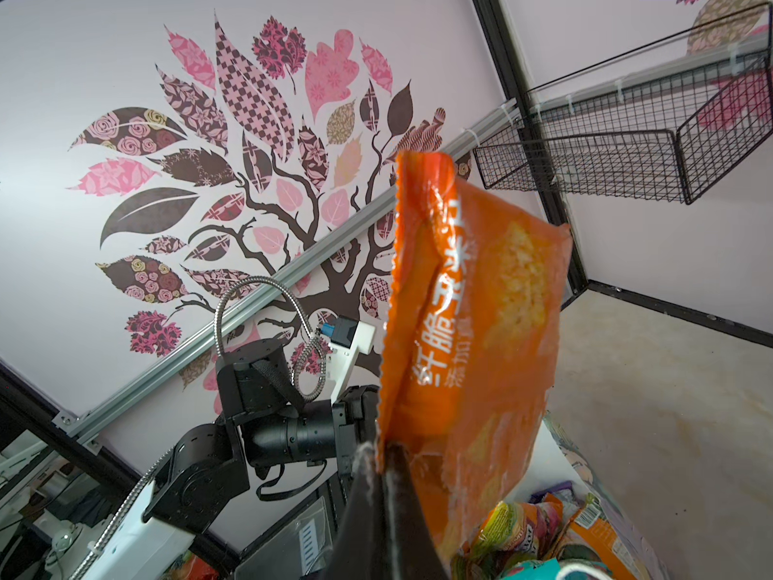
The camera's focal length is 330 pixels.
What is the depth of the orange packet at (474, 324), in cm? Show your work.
Actual span ~ 10.2 cm
Edge pixels: (456, 548), (485, 192)
Apparent span = sqrt((485 - 456)**2 + (548 - 192)**2) = 357 px
Distance from the camera = focal length * actual span / apparent span = 330 * 10.2 / 357 = 9.4 cm
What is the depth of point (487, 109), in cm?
67.8
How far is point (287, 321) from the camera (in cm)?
65.1
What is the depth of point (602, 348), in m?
0.651
